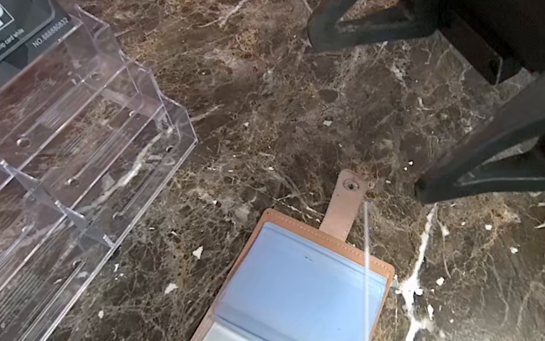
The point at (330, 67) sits 411 millimeters from the camera.
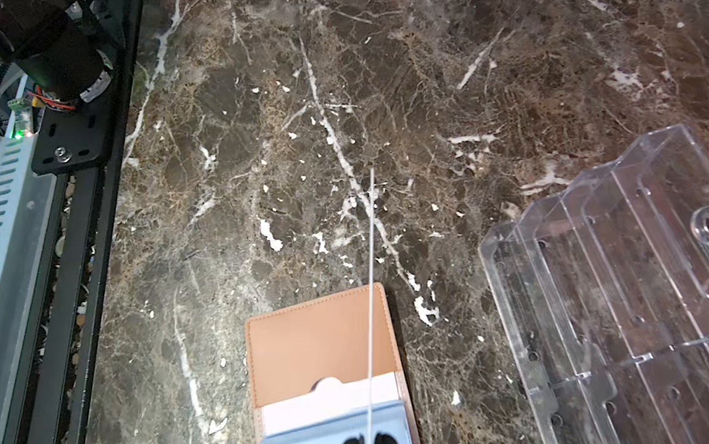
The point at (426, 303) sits 299 millimeters from the camera.
